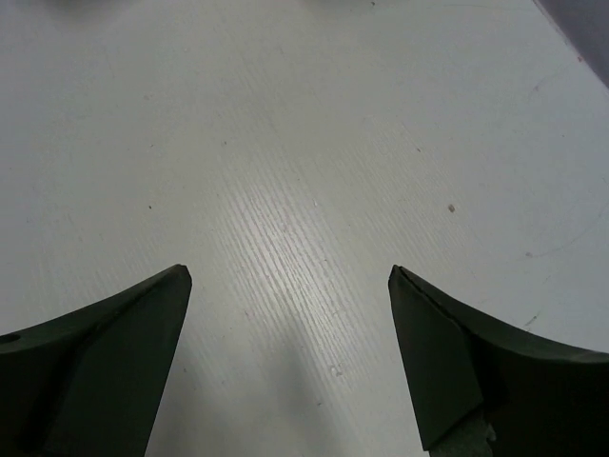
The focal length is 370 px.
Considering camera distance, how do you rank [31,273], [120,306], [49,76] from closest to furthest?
[120,306]
[31,273]
[49,76]

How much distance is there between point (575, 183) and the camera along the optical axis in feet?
1.08

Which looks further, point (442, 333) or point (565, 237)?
point (565, 237)

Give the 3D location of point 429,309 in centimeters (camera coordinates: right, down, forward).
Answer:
(3.6, 2.2, 10.6)

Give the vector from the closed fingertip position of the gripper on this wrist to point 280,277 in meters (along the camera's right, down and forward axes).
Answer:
(-0.011, 0.014, 0.115)

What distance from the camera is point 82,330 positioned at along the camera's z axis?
0.271 ft

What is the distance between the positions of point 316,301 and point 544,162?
0.797 ft

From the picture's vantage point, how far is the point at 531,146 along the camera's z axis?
33.1cm

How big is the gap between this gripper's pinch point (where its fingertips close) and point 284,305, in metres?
0.12

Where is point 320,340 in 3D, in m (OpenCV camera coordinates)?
(0.011, 0.073, 0.257)

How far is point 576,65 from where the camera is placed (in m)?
0.37

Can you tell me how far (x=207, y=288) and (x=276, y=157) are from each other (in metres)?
0.11

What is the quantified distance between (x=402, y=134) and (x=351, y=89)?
0.191 ft

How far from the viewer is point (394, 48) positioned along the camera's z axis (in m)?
0.34

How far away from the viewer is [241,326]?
252mm

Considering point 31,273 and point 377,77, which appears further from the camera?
point 377,77

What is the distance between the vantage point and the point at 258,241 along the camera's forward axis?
0.883 feet

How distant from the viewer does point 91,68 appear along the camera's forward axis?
286 mm

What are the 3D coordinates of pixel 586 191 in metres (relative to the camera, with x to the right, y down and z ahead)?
(0.251, -0.038, 0.327)

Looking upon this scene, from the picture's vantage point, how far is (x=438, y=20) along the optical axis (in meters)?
0.35

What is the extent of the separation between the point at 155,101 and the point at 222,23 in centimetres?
9.4

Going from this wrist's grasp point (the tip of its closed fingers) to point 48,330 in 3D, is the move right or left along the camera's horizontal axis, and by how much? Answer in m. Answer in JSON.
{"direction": "left", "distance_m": 0.051}

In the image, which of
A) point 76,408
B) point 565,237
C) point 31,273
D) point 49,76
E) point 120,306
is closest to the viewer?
point 76,408

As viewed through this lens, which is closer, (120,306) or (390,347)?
(120,306)

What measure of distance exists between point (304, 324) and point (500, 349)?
195 millimetres

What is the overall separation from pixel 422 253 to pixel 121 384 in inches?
9.33

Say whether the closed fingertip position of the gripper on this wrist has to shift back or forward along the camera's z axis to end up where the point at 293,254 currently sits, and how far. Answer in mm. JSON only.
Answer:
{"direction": "forward", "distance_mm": 121}
